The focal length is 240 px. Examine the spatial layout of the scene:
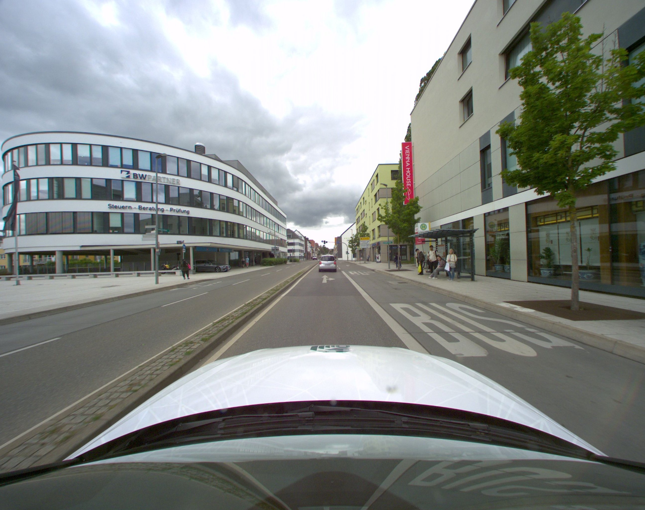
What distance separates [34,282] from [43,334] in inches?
920

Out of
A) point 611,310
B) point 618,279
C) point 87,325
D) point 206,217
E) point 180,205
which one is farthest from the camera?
point 206,217

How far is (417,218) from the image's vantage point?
19545mm

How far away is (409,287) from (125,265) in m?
43.2

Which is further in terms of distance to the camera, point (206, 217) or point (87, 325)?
point (206, 217)

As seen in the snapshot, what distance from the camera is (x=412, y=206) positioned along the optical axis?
19157mm

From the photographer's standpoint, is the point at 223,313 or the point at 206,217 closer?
the point at 223,313

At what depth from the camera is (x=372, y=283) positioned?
12469 millimetres

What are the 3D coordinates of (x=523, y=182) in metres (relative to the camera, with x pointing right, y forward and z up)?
(5.71, 7.02, 2.03)

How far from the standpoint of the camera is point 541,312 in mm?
5452

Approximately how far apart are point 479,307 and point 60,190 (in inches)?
1758

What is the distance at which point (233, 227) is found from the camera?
41.0 m

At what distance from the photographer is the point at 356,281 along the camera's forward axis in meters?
13.8

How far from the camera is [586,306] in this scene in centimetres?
593

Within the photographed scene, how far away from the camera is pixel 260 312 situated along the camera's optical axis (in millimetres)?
6394

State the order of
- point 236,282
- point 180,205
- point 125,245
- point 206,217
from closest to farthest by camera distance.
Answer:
point 236,282
point 125,245
point 180,205
point 206,217

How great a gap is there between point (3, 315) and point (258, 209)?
42587mm

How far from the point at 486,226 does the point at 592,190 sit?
529 cm

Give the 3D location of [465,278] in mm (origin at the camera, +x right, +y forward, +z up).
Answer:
(7060, 12268, -1254)

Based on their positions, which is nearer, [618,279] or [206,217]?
[618,279]

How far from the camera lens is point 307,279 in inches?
601

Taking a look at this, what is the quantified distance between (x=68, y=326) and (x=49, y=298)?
7095 millimetres

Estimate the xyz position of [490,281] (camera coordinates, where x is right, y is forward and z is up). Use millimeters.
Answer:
(7263, 10727, -1239)
